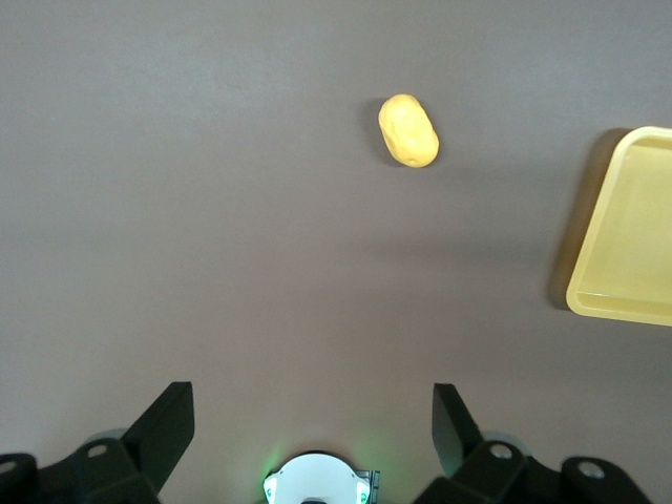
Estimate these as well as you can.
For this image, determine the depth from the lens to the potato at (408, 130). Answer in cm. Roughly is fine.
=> About 47 centimetres
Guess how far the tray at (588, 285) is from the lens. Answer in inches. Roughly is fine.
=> About 23 inches
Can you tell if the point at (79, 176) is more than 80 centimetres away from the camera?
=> No
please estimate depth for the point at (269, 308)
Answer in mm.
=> About 610 millimetres
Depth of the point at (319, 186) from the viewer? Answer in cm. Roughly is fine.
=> About 55 centimetres
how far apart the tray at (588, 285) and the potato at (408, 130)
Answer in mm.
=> About 351 millimetres
